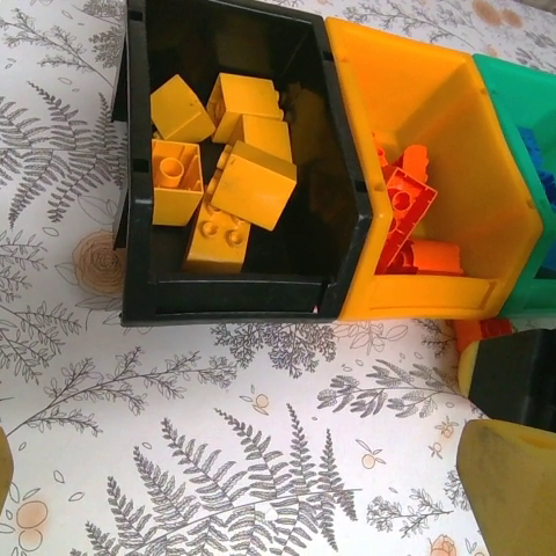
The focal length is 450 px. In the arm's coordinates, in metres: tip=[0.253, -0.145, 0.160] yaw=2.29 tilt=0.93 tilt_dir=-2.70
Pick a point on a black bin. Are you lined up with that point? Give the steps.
Black bin: pixel (221, 304)
Spot straight below the gripper: (129, 466)
Offset right in the picture ~ 0.034 m
Offset up in the picture ~ 0.074 m
Picture right, in the arm's axes = (cos(yaw), sin(yaw)) = (cos(2.29), sin(2.29)) = (-0.659, 0.752)
Picture up, in the arm's axes = (-sin(yaw), cos(yaw)) = (-0.752, -0.659)
Move = offset right * picture right + offset up * picture up = 0.034 * (-0.659, 0.752) + 0.074 * (-0.752, -0.659) = (-0.078, -0.023) m
Target = tip + move = (0.253, -0.145) + (-0.078, -0.023) = (0.175, -0.168) m
Distance to move = sqrt((-0.078)**2 + (-0.023)**2) = 0.081 m
Lined up (within 0.02 m)? 0.081 >= 0.02, so no
